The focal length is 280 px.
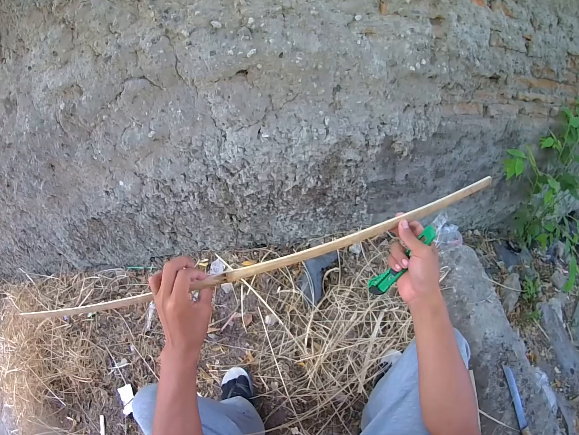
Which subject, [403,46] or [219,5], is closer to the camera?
[219,5]

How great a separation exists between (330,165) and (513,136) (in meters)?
0.801

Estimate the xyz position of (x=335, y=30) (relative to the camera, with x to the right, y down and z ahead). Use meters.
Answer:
(0.111, -0.427, 0.529)

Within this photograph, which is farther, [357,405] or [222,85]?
[357,405]

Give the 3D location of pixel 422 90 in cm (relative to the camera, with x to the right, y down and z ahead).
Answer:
(37.7, -35.3, 66.1)

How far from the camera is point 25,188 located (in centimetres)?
63.7

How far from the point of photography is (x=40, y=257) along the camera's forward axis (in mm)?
906

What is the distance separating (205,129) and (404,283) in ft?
1.900

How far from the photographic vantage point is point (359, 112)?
690mm

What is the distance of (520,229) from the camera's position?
1.104 metres

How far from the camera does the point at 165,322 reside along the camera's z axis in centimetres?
32.8

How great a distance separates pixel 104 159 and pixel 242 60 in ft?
1.576

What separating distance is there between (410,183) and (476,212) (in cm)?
50.8

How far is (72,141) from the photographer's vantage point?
0.595m

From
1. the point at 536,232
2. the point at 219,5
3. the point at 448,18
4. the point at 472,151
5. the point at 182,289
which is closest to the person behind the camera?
the point at 182,289

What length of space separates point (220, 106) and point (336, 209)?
507 mm

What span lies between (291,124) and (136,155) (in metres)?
0.435

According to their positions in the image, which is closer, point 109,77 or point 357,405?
point 109,77

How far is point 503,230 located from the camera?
1242 millimetres

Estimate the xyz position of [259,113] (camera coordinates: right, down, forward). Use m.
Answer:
(-0.072, -0.258, 0.654)

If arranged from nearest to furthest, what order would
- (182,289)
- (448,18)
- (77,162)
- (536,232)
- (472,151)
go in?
1. (182,289)
2. (448,18)
3. (77,162)
4. (472,151)
5. (536,232)

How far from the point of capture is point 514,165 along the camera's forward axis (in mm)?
810

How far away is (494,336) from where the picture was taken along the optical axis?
25.15 inches
